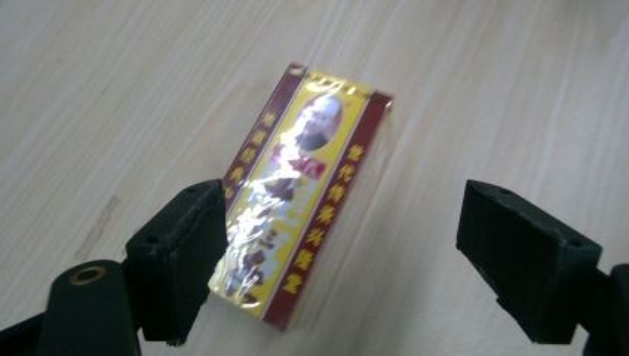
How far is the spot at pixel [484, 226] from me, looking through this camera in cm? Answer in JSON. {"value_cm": 8.6}
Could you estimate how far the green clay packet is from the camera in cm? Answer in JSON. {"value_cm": null}
